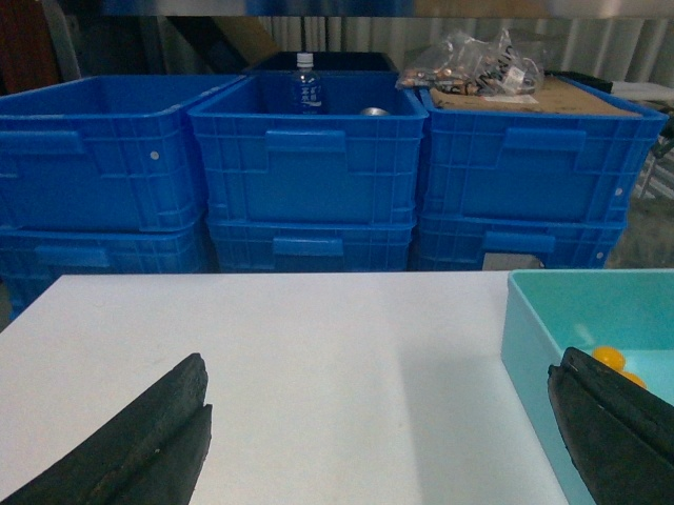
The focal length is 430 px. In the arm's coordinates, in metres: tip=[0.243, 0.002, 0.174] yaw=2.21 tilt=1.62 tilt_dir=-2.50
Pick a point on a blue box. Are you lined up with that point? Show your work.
Blue box: pixel (527, 336)
Where the gripper would land if lowered straight down: below the image
Gap right in the image ≈ 0.153 m
Gap up in the image ≈ 0.226 m
Image right, in the arm's axes = (cos(yaw), sin(yaw)) = (cos(2.21), sin(2.21)) = (-0.597, 0.803)
Image up, in the arm's axes = (-sin(yaw), cos(yaw)) = (-0.803, -0.597)
Move = gap right × image right + gap up × image up = 0.153 × (-0.597, 0.803) + 0.226 × (-0.803, -0.597) = (-0.273, -0.012) m
Target = tip + move = (0.243, 0.002) + (-0.273, -0.012) = (-0.030, -0.010) m
Distance to move = √((-0.273)² + (-0.012)²) = 0.273 m
Lined up (within 0.02 m)? 0.273 ≥ 0.02, so no
